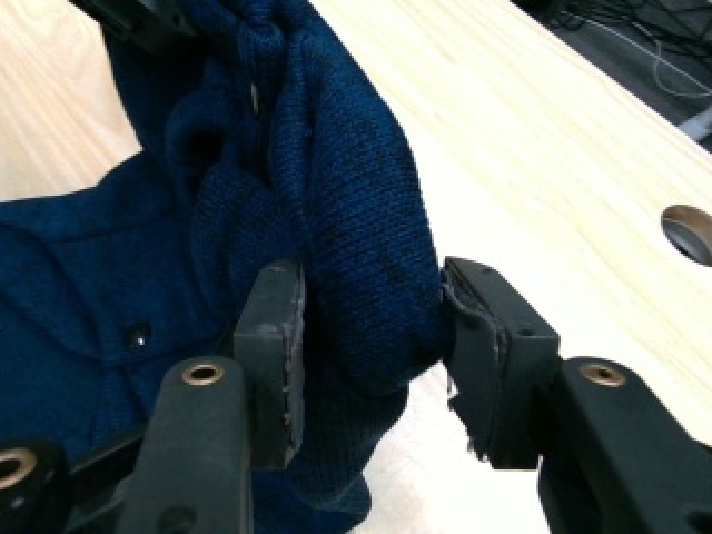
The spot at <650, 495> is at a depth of 5 cm.
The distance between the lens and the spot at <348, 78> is 9 cm.
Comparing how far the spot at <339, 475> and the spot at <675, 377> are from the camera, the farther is the spot at <675, 377>.
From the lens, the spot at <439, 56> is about 38 cm away.
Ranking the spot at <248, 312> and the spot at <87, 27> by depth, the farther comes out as the spot at <87, 27>.
